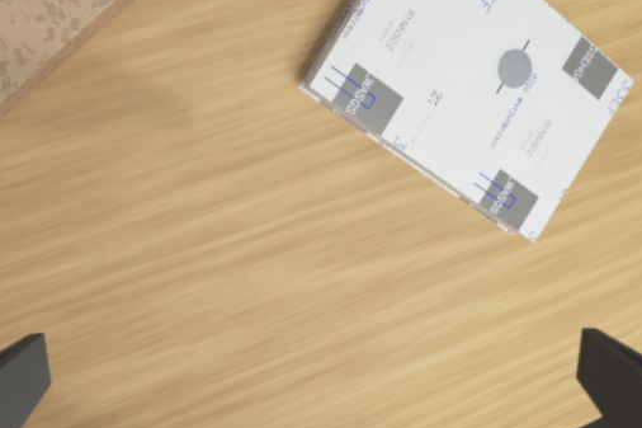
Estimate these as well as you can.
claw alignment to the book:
81 mm to the right, 38 mm up
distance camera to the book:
355 mm
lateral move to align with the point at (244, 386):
45 mm to the left
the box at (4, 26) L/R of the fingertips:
Left
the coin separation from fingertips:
299 mm
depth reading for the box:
269 mm
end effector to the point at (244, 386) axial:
239 mm
